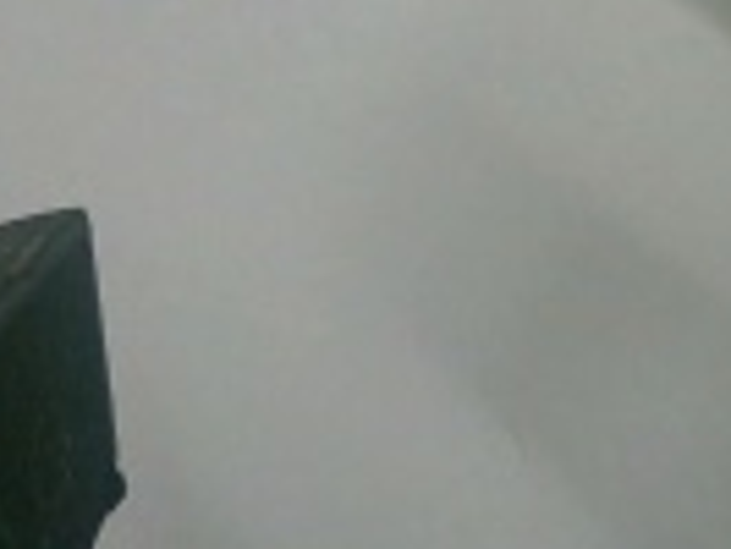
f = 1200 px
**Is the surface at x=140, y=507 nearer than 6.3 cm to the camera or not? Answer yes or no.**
No.

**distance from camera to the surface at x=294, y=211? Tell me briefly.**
It's roughly 15.9 cm from the lens.

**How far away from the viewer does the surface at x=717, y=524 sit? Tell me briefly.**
About 12.3 cm.

